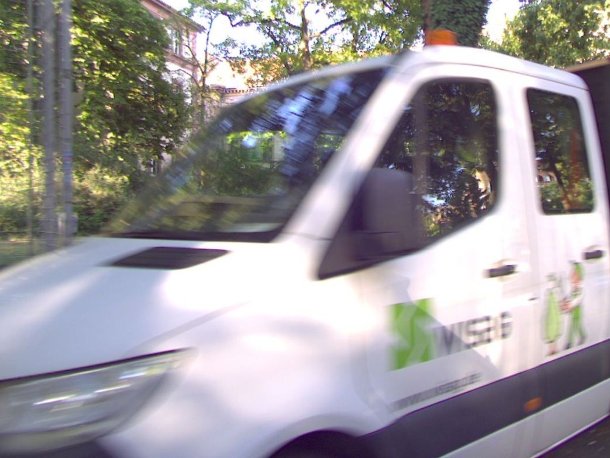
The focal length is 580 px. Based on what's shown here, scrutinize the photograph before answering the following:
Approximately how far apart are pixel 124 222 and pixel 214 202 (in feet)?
2.19

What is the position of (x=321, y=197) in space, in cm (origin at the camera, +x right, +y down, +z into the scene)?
(6, -11, 202)

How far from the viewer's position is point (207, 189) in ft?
8.09

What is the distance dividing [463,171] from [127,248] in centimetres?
158

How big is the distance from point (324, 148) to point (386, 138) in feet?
0.88

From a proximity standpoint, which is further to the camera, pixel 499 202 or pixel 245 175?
pixel 499 202

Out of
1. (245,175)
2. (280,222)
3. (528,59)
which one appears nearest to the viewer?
(280,222)

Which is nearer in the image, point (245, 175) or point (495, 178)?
point (245, 175)

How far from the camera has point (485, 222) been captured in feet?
8.24

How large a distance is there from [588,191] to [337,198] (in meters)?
1.97

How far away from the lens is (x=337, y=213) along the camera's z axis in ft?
6.41

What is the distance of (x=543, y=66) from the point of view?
3006 millimetres

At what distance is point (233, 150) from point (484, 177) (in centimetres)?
118

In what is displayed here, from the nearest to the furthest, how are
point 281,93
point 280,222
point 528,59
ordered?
point 280,222 < point 281,93 < point 528,59

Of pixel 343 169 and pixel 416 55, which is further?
pixel 416 55

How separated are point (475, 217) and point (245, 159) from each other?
101 cm

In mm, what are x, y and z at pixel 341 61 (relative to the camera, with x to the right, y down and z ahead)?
(171, -758, 2672)

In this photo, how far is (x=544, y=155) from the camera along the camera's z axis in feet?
9.28

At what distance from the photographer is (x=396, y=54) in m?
2.45

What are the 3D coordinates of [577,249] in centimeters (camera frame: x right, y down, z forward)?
(142, 10, 294)

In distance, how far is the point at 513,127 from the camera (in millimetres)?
2750

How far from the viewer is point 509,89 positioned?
2762mm

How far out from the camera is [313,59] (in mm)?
3045
